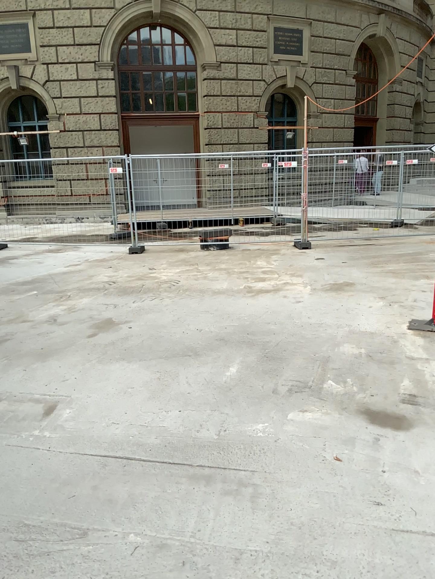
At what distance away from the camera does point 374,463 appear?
2416mm

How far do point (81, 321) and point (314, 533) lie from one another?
11.5ft

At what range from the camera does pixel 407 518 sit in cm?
203

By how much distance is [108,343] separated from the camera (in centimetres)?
428

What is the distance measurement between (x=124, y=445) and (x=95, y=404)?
1.89 feet

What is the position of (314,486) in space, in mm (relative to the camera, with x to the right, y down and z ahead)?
(449, 926, 2238)

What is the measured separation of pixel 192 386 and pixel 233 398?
0.34 m

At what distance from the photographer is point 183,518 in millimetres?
2055

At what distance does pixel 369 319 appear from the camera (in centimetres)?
488

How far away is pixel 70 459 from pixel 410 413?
1.99 metres

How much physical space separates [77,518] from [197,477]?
572 millimetres

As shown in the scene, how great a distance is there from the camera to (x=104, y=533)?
1.97 meters

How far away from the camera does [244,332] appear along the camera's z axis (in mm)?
4527

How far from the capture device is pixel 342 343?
13.7 feet

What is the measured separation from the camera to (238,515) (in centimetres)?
206

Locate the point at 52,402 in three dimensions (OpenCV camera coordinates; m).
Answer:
(-1.09, 0.75, 3.15)

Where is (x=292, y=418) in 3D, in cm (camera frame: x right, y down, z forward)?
(44, 78, 288)
